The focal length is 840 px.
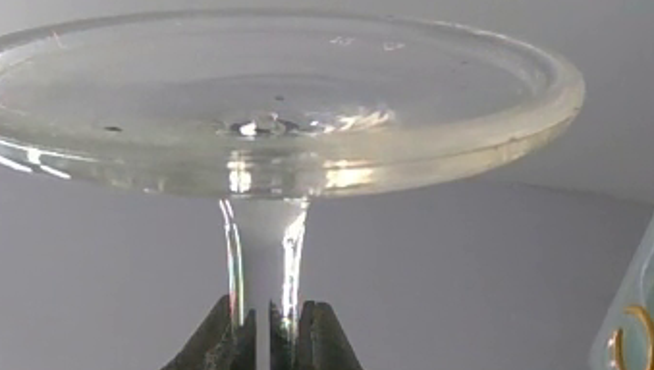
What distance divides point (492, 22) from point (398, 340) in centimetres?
34.3

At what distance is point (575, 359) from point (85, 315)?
0.502m

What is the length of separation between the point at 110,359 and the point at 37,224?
16.7 cm

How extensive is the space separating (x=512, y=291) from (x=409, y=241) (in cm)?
11.9

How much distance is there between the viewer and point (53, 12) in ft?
2.332

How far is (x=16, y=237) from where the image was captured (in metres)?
0.864

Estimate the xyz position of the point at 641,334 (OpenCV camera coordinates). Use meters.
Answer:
(0.233, 0.111, 0.620)

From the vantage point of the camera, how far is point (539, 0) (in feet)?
2.103

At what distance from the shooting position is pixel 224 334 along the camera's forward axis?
0.119m

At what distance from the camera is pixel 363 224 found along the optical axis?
0.899 metres

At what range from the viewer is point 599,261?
35.68 inches

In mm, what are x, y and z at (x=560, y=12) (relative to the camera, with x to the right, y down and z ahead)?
(179, -133, 652)

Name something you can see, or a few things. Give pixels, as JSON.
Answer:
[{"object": "inverted wine glass", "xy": [257, 110]}]

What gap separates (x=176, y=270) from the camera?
2.832 ft

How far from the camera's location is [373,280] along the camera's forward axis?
874mm
